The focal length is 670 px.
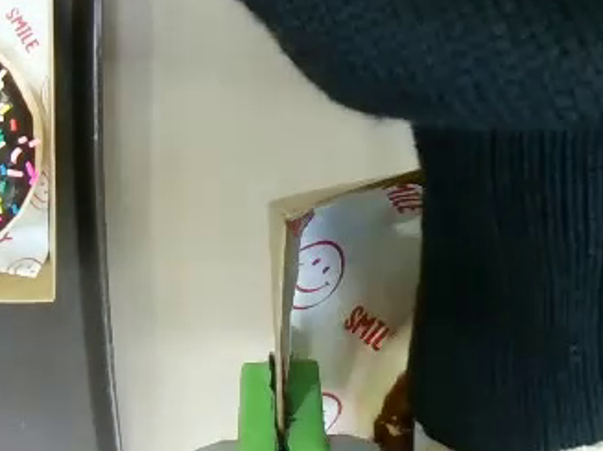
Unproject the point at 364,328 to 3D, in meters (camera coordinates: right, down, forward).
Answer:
(0.015, 0.026, 0.163)

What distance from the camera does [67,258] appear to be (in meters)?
0.308

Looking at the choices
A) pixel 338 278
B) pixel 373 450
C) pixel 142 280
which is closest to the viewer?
pixel 373 450

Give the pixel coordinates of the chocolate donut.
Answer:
(391, 429)

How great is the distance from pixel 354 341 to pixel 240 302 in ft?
0.579

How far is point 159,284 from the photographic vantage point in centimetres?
32.6

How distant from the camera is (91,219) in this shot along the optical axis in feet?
0.990

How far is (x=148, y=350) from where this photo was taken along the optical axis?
337 mm

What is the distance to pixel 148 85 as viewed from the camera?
11.49 inches

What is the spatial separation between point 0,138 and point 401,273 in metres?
0.171

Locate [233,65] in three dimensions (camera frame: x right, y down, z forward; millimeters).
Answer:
(-31, -72, 294)

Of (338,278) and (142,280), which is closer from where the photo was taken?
(338,278)

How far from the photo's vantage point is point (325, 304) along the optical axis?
0.155m

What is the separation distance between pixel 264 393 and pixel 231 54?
197mm

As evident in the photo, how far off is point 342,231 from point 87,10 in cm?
17.5

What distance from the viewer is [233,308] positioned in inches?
13.17

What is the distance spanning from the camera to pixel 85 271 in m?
0.312
